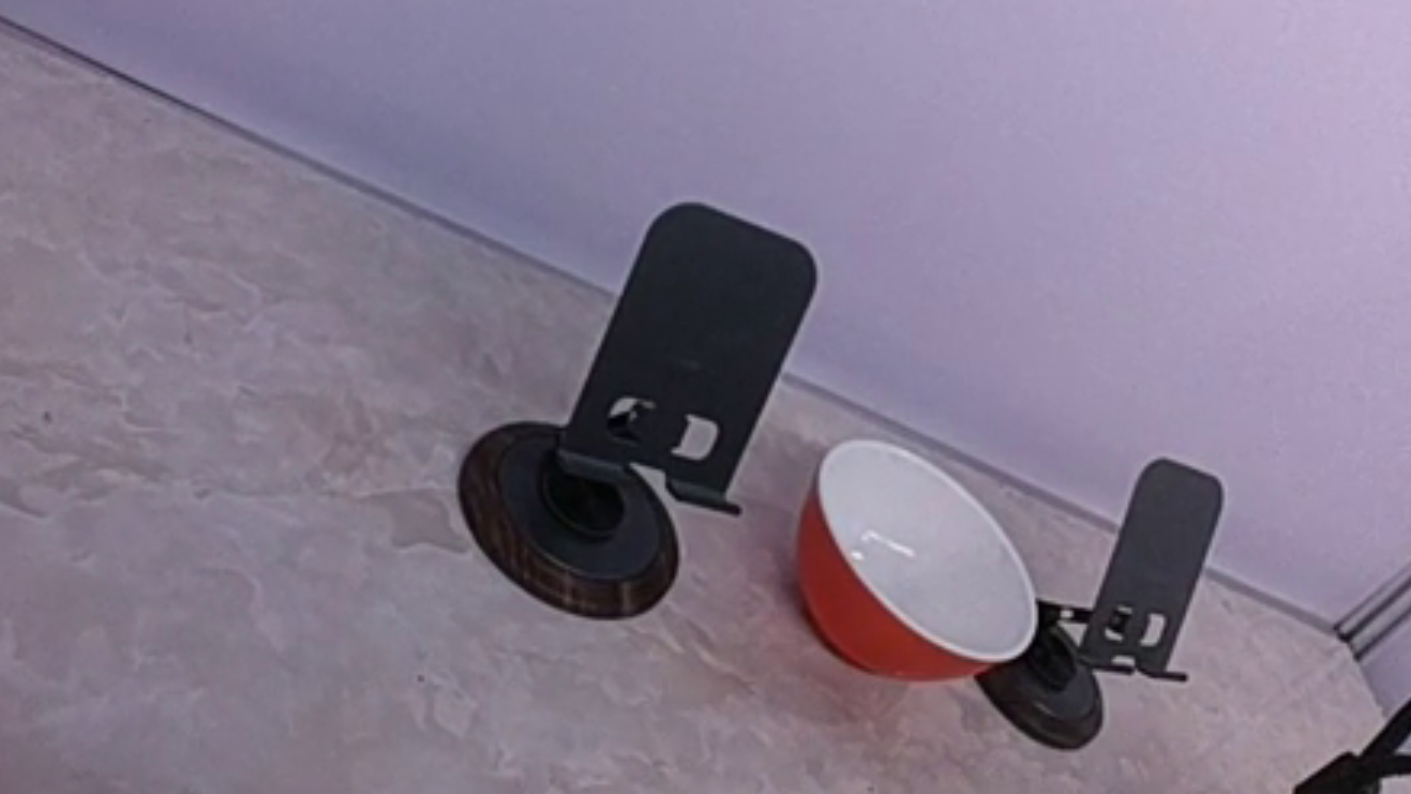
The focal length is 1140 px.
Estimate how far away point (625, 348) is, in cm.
37.7
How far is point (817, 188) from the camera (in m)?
0.59
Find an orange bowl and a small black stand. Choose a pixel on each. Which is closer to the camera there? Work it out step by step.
Orange bowl: at (943, 583), depth ≈ 48.5 cm
Small black stand: at (564, 512), depth ≈ 41.8 cm
Compare the depths: 41.8 < 48.5
Closer: small black stand
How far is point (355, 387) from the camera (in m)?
0.42
